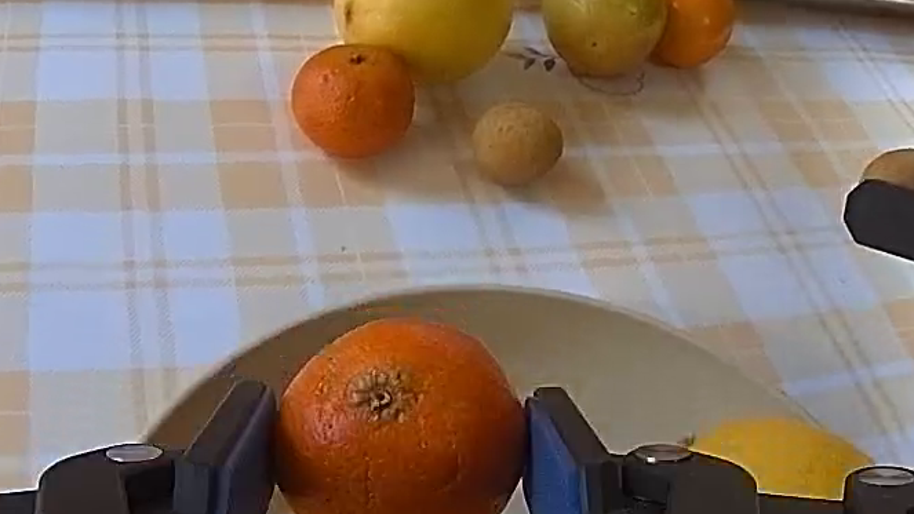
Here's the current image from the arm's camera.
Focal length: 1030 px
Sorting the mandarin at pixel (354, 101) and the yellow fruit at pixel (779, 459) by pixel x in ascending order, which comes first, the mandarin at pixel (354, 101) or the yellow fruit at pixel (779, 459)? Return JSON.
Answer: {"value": "the mandarin"}
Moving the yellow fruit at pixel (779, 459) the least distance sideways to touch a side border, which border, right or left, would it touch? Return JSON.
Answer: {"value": "right"}
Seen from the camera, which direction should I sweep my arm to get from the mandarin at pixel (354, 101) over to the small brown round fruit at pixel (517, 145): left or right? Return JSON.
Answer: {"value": "right"}
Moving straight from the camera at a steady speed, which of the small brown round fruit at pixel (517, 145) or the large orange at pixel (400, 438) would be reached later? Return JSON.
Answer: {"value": "the small brown round fruit"}
